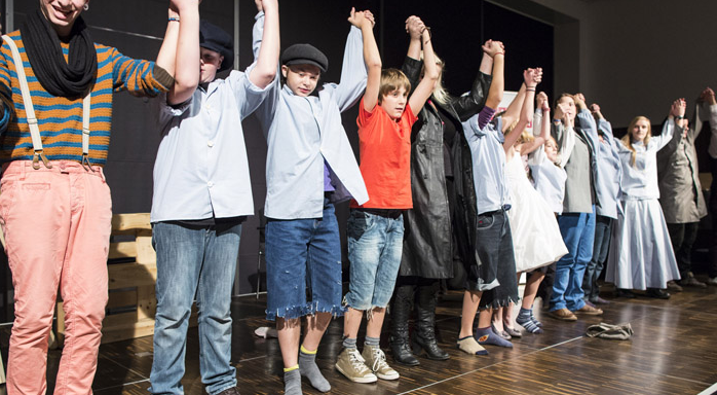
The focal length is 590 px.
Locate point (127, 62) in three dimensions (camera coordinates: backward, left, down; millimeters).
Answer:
(-1865, 731, -429)

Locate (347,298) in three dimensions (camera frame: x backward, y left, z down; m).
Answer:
(-2.64, 0.05, 0.45)

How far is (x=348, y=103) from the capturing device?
2.64m

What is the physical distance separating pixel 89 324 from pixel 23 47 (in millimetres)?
813

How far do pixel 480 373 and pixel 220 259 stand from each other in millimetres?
1380

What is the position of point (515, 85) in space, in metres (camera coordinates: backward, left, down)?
(-8.66, -2.32, -1.65)

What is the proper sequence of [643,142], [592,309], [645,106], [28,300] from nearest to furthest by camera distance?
[28,300], [592,309], [643,142], [645,106]

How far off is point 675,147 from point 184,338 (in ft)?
17.3

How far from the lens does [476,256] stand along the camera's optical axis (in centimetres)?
300

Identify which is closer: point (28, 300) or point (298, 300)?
point (28, 300)

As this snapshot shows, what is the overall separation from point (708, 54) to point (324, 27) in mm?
6236

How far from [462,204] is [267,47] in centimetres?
137

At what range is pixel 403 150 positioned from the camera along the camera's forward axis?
2654 mm

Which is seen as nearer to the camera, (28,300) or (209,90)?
(28,300)

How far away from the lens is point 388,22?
6.71 meters

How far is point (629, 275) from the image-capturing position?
5120 millimetres

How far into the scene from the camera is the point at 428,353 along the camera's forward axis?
9.82 feet

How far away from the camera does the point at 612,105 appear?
980cm

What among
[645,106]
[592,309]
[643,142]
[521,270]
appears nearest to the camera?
[521,270]

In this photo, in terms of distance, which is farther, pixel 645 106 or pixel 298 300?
pixel 645 106

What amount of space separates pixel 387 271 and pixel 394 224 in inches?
8.3

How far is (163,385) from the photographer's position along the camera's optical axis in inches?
77.3

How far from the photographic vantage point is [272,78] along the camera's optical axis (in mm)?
2137
